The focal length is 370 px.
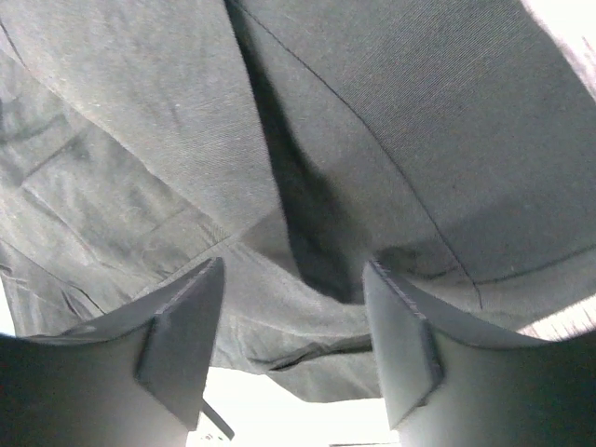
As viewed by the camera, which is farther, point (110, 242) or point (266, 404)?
point (266, 404)

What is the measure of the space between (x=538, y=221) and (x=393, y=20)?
0.082 m

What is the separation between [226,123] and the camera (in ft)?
0.456

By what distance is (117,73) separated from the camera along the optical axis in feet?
0.483

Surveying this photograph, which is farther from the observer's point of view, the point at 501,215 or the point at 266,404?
the point at 266,404

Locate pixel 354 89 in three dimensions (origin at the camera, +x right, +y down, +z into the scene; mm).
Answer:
(19, -47, 128)

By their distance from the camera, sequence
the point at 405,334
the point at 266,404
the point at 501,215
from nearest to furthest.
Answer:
1. the point at 405,334
2. the point at 501,215
3. the point at 266,404

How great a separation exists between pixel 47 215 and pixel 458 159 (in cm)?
25.7

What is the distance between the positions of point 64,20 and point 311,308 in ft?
0.574

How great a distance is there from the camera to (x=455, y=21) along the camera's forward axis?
110 mm

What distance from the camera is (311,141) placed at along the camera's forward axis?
143 millimetres

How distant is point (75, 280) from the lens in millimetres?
290

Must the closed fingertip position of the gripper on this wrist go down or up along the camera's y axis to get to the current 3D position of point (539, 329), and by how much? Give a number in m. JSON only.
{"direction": "down", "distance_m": 0.028}

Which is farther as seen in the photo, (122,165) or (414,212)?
(122,165)

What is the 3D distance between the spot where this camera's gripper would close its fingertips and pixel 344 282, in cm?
3.1

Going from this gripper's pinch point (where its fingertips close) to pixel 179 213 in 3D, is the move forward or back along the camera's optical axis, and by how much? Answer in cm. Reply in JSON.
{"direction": "forward", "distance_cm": 5.8}

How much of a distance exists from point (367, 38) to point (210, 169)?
7.5cm

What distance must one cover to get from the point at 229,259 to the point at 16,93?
0.603 ft

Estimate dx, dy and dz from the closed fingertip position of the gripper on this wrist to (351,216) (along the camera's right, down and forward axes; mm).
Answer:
(24, -21, 2)

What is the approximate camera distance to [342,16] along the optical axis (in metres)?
0.119

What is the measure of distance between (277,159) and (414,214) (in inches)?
2.39

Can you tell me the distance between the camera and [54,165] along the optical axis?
0.226 meters

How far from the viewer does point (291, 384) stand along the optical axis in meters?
0.242

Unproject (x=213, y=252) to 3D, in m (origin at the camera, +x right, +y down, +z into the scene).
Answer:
(-0.051, 0.018, 0.215)

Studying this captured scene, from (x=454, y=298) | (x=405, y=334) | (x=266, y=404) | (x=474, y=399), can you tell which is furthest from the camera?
(x=266, y=404)

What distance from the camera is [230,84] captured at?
134mm

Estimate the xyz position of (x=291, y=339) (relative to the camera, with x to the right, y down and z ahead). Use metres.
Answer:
(-0.005, 0.073, 0.228)
